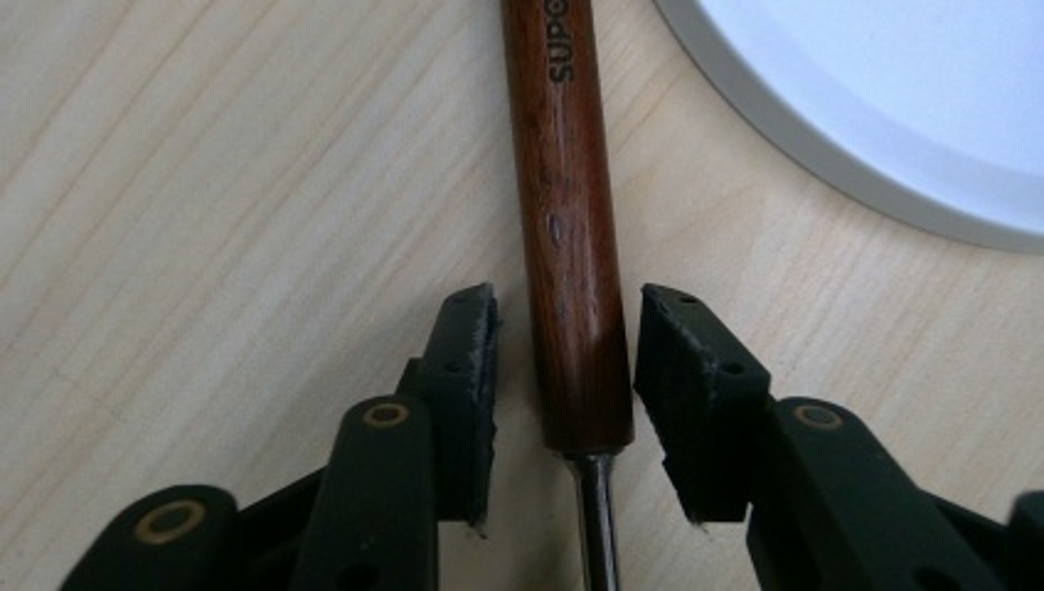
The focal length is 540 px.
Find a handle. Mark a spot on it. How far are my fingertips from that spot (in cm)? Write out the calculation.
Where the fingertips would meet: pixel (567, 331), depth ≈ 11.4 cm
Handle: pixel (550, 25), depth ≈ 10.4 cm
Ahead = object depth - fingertip depth = 10.4 - 11.4 = -1.0 cm
Right of the fingertips ≈ -0.4 cm
Down from the fingertips ≈ -6.0 cm
Straight-line distance = √(ahead² + right² + down²) = √((-1.0)² + (-0.4)² + (-6.0)²) = 6.1 cm
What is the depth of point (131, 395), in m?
0.115
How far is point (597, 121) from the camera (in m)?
0.106
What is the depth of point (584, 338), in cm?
8.8
